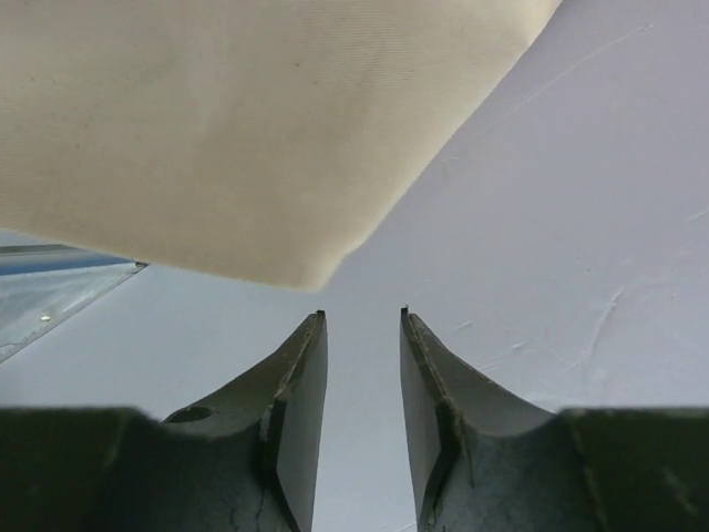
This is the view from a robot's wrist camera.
camera to pixel (656, 462) distance pls
Give it in centimetres. Format: JSON
Answer: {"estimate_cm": 3.1}
camera to pixel (602, 54) distance pls
Give it in centimetres. Format: JSON
Answer: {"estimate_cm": 24.1}
camera to pixel (620, 259) distance pls
Give it in centimetres. Format: JSON
Answer: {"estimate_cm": 24.5}
camera to pixel (273, 306) distance pls
Give it in centimetres. Format: JSON
Answer: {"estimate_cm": 31.1}
camera to pixel (111, 310) distance pls
Give it in centimetres. Format: JSON
Answer: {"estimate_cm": 35.1}
camera to pixel (478, 137) distance pls
Give it in centimetres. Format: JSON
Answer: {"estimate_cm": 26.3}
